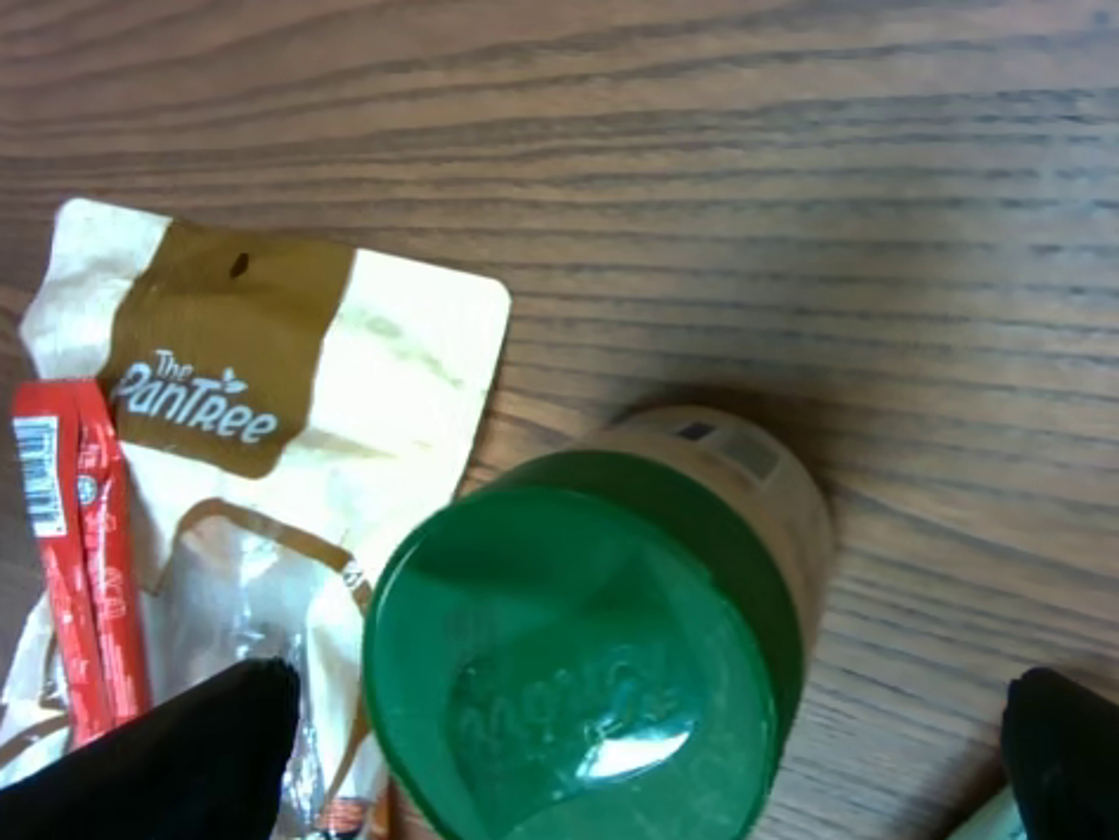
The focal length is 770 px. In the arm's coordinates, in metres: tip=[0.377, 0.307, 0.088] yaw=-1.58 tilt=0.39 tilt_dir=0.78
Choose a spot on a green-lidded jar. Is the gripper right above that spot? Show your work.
Green-lidded jar: at (578, 651)
Going straight down, the gripper lands at: (664, 682)
Error right in the image ~ -0.011 m
Error up in the image ~ 0.003 m
Image right, in the arm's axes = (cos(yaw), sin(yaw)) = (cos(-1.58), sin(-1.58)) = (-0.009, -1.000)
Image up, in the arm's axes = (-sin(yaw), cos(yaw)) = (1.000, -0.009)
Move = error right * image right + error up * image up = -0.011 * (-0.009, -1.000) + 0.003 * (1.000, -0.009) = (0.003, 0.011) m
Goal = tip + move = (0.377, 0.307) + (0.003, 0.011) = (0.380, 0.318) m
Length of the move = sqrt(0.003**2 + 0.011**2) = 0.011 m
Lined up (within 0.02 m)? 0.011 < 0.02, so yes
